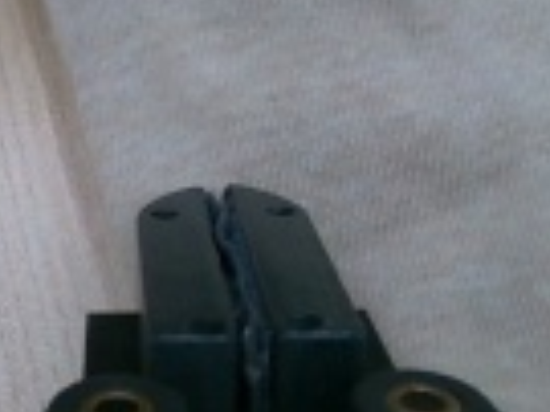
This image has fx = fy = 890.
Please tell me the depth of the surface at (262, 389) as seen from the camera. In mm, please. A rough figure will do.

66 millimetres.

I want to know how far the surface at (352, 218) is from the camera. In mm, please. A rough figure will do.

118 millimetres.

quick check: the surface at (270, 242) or the surface at (254, 10) closer to cam?

The surface at (270, 242).

Report the depth value at the surface at (458, 312). In mm, please. A rough figure will do.

115 millimetres.

For this image, determine the depth of the surface at (87, 26). In mm, please. A rough figure will do.

125 millimetres.

